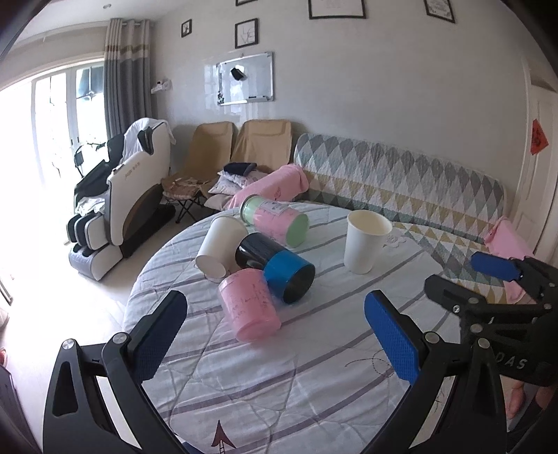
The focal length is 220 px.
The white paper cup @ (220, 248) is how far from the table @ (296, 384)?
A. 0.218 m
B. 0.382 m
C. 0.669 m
A
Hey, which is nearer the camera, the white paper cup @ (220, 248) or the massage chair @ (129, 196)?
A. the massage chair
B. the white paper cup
B
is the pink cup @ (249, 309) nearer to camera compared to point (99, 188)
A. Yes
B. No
A
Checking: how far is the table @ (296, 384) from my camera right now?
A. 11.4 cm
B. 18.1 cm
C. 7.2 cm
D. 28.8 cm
B
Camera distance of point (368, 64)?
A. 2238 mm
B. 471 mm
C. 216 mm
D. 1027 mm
D
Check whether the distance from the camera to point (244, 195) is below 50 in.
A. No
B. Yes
B
